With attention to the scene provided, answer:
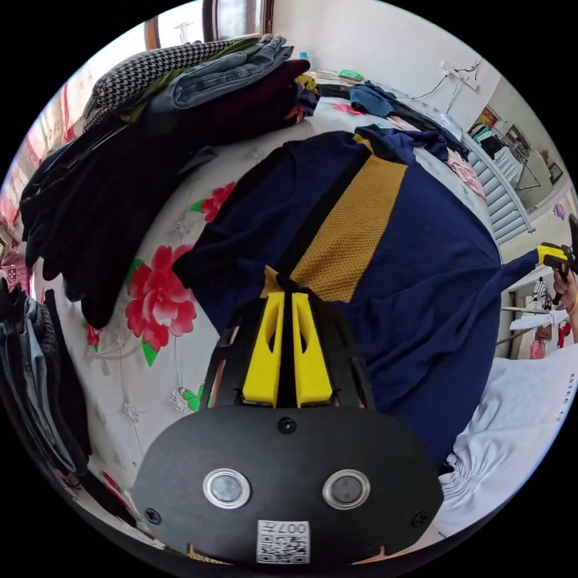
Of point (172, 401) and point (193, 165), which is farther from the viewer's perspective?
point (193, 165)

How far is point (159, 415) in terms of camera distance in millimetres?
157

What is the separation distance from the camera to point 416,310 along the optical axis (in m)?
0.186

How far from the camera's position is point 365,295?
0.195 metres

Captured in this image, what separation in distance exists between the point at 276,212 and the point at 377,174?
0.218m

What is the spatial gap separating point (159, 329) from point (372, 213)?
1.154ft

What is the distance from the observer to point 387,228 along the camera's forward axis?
0.720 feet

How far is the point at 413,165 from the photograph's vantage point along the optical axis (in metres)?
0.267

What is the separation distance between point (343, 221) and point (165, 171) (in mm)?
298

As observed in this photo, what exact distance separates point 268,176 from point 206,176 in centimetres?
12.4

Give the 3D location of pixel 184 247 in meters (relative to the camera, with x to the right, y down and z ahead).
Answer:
(-0.156, -0.068, 0.215)

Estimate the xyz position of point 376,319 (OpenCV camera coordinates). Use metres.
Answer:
(0.100, 0.030, 0.184)

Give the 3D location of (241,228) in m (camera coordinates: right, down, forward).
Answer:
(-0.068, -0.090, 0.218)

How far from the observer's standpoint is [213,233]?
21.7 cm

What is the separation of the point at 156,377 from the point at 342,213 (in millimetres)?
351

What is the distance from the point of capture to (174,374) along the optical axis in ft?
0.573

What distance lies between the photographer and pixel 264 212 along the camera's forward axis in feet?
0.718

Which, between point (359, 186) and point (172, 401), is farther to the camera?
point (359, 186)

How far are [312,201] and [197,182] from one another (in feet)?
0.716

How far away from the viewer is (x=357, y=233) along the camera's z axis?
21.3cm
